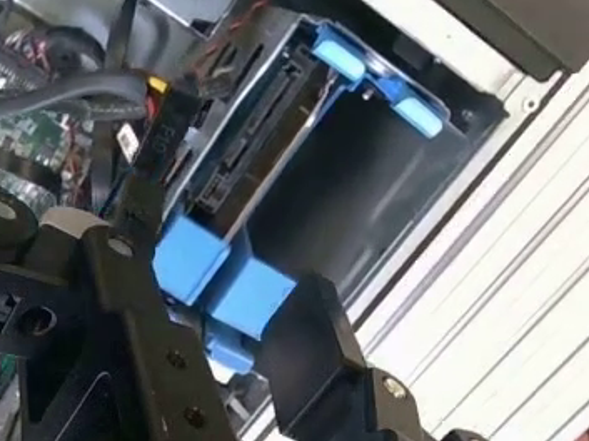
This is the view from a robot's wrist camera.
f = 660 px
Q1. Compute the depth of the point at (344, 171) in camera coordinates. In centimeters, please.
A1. 30.0 centimeters

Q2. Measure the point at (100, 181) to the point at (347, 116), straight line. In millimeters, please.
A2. 135 millimeters

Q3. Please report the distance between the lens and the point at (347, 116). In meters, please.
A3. 0.327 meters

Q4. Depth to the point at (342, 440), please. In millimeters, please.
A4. 115 millimeters

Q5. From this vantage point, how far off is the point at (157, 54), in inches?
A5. 13.3 inches

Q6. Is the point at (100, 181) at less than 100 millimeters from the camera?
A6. No

